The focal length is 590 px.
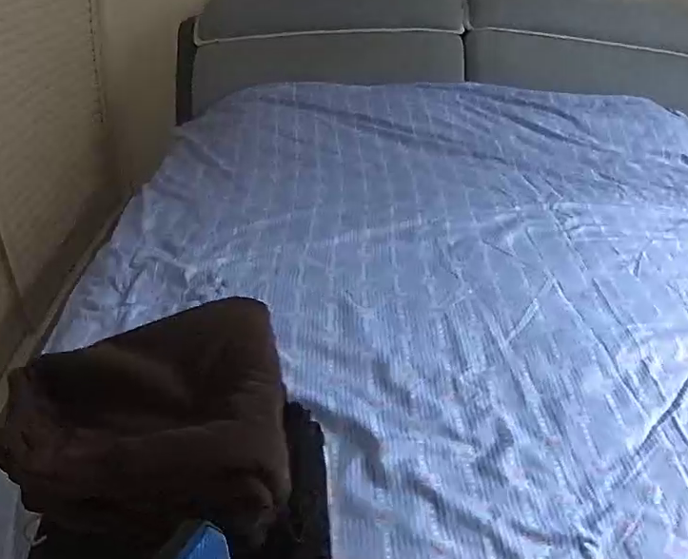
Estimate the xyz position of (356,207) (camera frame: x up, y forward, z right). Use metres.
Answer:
(0.145, 1.181, 0.022)

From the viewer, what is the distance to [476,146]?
143.5 centimetres

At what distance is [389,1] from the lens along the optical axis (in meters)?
1.822

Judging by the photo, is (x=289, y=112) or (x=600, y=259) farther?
(x=289, y=112)

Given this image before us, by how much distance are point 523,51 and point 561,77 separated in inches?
6.05

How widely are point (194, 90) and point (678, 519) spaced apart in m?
1.841

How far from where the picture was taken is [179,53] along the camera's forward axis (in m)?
1.917

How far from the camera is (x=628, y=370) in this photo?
0.738 meters

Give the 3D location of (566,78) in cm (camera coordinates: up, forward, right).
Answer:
(69.0, 176.7, 70.3)

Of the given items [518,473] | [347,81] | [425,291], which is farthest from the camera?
[347,81]

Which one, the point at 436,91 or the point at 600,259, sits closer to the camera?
the point at 600,259

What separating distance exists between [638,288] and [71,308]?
100.5 centimetres

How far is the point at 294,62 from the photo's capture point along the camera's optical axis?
1.815 metres

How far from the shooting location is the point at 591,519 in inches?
21.55

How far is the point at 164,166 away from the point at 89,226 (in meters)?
0.803

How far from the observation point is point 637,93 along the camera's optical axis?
5.782 ft

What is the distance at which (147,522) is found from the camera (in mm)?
427

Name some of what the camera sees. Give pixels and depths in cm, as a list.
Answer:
- bed (573,379): 72.8 cm
- grey headboard (449,37): 182.6 cm
